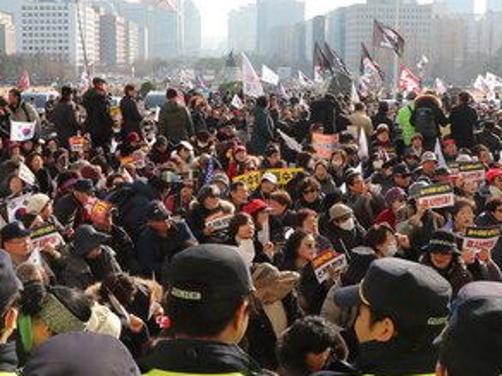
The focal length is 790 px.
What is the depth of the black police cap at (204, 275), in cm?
288.3
